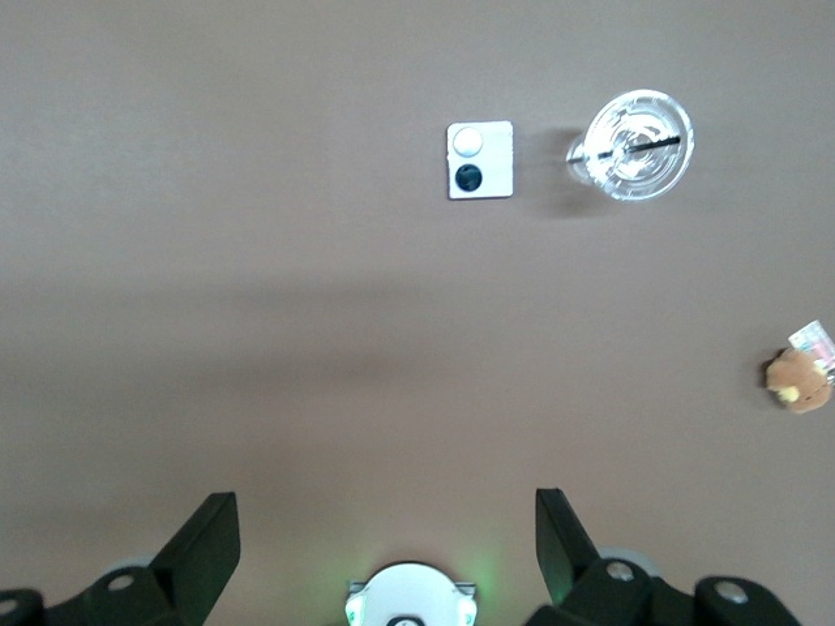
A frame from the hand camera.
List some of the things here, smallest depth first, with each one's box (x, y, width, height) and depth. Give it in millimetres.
- clear glass cup: [566, 89, 128, 113]; 445 mm
- brown plush toy: [766, 348, 66, 65]; 614 mm

